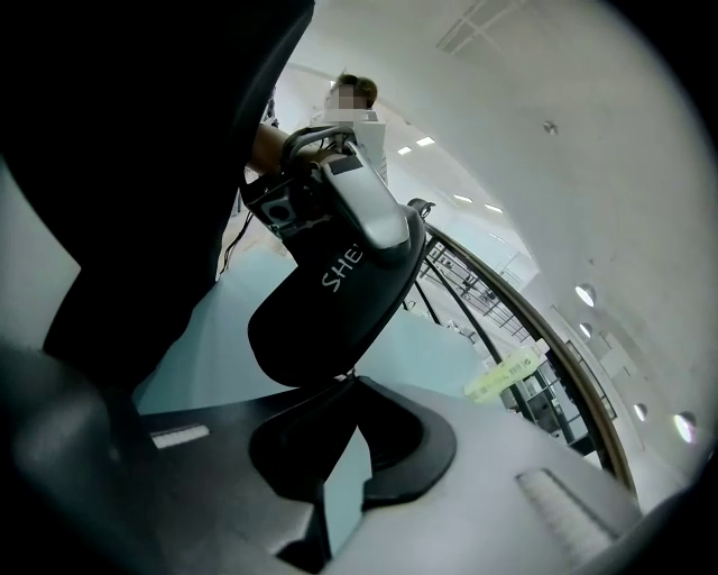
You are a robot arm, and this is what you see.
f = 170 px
the spot at pixel 361,292 depth (from camera)	105 millimeters.
the spot at pixel 390,229–the spot at pixel 392,224 distance	4 millimeters.
closer to camera (the spot at pixel 235,280 vs the spot at pixel 435,362)	The spot at pixel 235,280.
z offset the spot at pixel 214,349 from the spot at pixel 392,224	66 millimeters.
lens-to-spot at pixel 390,229 distance	99 millimeters.
viewer distance to the spot at pixel 232,331	195 millimeters.
